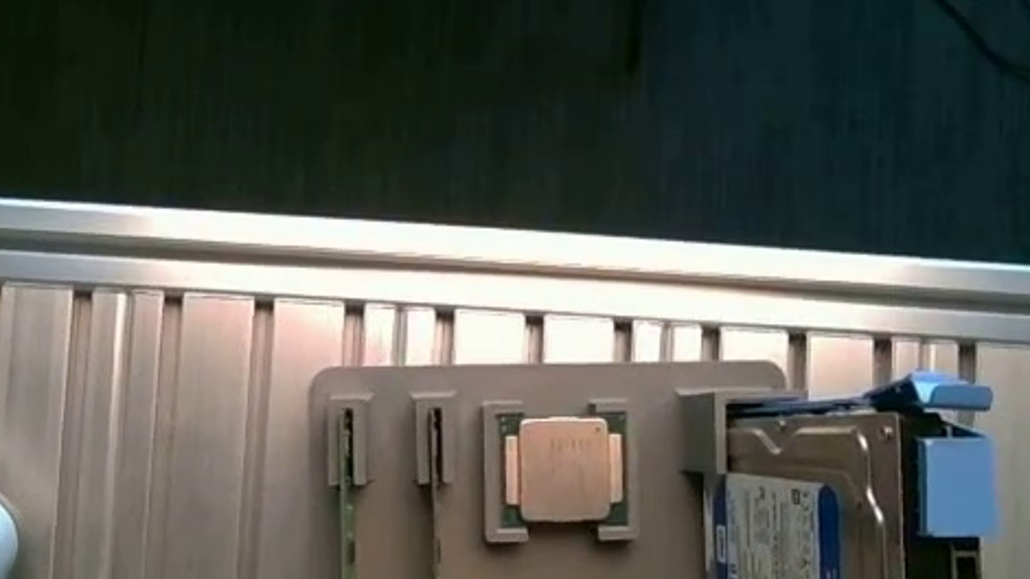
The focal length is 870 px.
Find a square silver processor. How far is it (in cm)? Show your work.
Position in the image: (568, 468)
Edge pixels: (509, 469), (621, 469)
Apparent size = 621 - 509 = 112 px
Real size ≈ 4.7 cm
Distance from the camera = focal length * real size / apparent size = 870 * 4.7 / 112 = 36.5 cm
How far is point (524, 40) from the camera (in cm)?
127.4
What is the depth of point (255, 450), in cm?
37.9
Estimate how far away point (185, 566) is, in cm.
37.5
